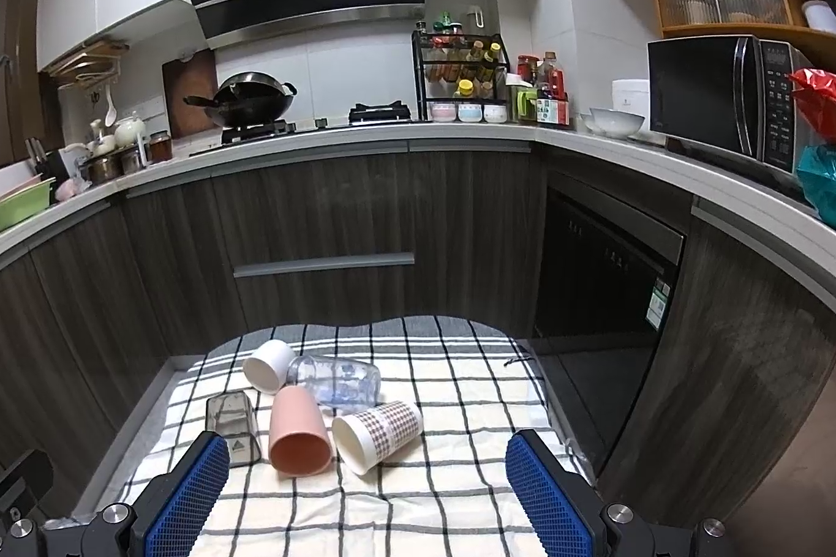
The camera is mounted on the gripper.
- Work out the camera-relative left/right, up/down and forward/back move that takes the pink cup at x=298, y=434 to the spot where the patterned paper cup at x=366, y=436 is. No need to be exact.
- right: 7 centimetres / down: 0 centimetres / back: 0 centimetres
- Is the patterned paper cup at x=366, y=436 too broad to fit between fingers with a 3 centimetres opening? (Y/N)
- Y
